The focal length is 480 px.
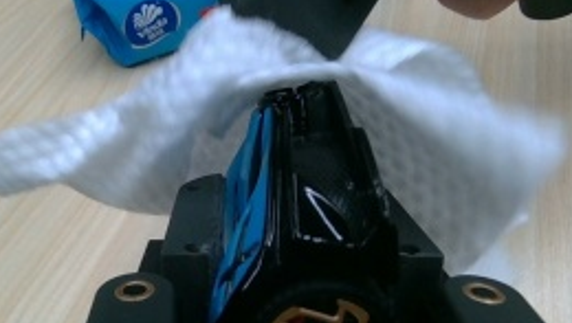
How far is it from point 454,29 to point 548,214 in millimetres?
140

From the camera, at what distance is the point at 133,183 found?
0.12 meters

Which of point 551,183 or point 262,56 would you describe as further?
point 551,183

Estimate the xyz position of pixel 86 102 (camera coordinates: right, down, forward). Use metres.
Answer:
(-0.127, -0.038, 0.295)

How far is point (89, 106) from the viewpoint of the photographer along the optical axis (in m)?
0.29

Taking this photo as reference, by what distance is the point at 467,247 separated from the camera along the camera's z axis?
0.11m

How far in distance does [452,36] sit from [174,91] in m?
0.25

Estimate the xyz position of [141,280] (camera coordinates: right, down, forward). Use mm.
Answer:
(-22, 18, 70)

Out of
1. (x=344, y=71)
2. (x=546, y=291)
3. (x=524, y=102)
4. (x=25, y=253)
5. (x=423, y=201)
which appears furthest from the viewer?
(x=524, y=102)

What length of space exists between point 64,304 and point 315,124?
0.17 metres

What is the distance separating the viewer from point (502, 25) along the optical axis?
31.0 centimetres

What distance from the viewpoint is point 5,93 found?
12.12 inches

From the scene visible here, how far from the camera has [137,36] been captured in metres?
0.30

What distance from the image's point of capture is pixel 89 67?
32.0 centimetres

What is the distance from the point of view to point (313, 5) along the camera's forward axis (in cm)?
9.1

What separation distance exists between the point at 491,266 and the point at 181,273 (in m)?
0.17

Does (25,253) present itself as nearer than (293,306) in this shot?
No
